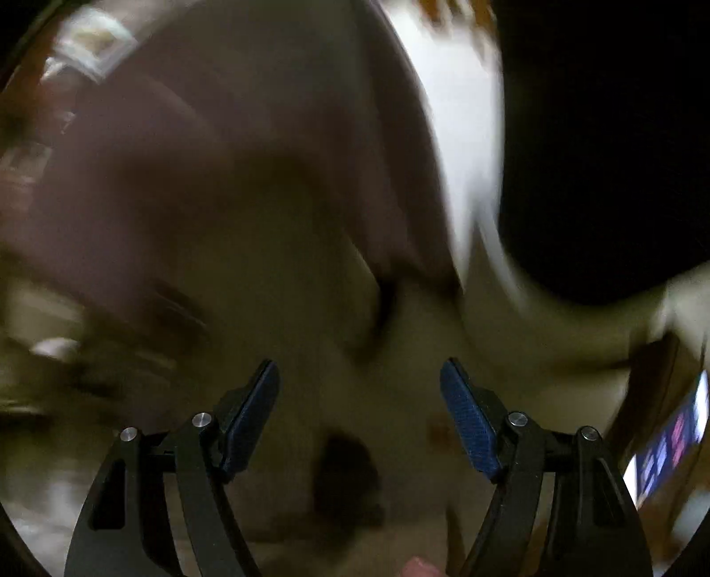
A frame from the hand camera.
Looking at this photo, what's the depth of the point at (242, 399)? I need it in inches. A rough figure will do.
3in
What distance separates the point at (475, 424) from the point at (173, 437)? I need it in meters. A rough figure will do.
0.10m
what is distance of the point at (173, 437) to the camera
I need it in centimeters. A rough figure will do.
6cm
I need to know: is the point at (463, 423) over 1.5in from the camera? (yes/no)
yes
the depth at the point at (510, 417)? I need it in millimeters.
70mm
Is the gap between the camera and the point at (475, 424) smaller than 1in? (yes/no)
no
